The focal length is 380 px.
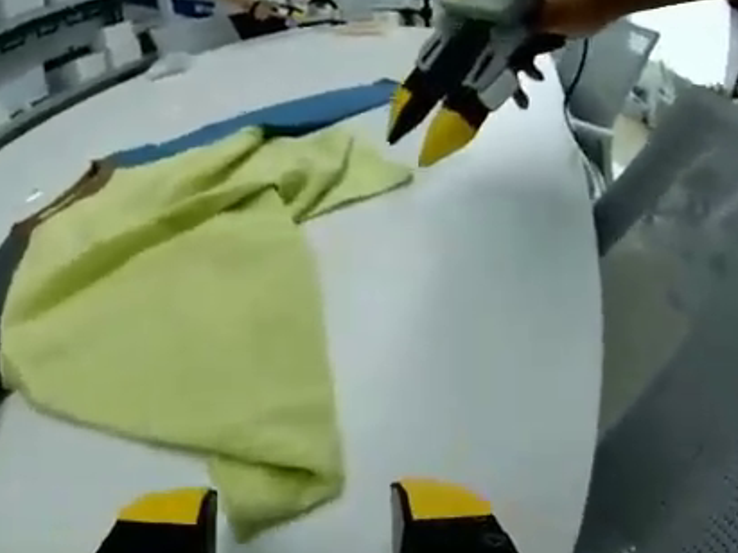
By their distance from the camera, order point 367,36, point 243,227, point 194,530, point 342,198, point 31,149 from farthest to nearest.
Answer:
point 367,36
point 31,149
point 342,198
point 243,227
point 194,530

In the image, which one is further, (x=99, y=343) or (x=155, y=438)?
(x=99, y=343)

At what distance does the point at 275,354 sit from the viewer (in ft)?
0.565

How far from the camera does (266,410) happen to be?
0.491ft

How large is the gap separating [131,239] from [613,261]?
375 mm

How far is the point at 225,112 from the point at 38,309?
1.276 feet

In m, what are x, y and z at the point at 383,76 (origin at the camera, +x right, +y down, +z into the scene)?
(0.037, -0.359, 0.621)

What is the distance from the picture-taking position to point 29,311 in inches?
6.87

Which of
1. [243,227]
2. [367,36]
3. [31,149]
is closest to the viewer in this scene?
[243,227]

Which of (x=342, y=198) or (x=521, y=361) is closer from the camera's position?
(x=521, y=361)

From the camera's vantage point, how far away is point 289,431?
0.468ft

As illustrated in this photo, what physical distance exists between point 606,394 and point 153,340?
248 millimetres

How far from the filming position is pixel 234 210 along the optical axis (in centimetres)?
25.0

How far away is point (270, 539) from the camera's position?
11.1 centimetres

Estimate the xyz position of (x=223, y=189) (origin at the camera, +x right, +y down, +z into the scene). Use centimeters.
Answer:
(-10.0, -6.3, 24.9)

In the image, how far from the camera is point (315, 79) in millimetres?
599

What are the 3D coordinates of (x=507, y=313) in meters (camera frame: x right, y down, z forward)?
(0.077, 0.019, 0.202)

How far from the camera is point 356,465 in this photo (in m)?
0.136

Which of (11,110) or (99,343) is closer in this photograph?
(99,343)

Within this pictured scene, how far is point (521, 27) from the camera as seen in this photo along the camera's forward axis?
8.24 inches

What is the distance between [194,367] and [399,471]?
105 millimetres

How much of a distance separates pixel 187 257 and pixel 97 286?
0.064 meters

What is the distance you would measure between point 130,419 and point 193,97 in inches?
23.66
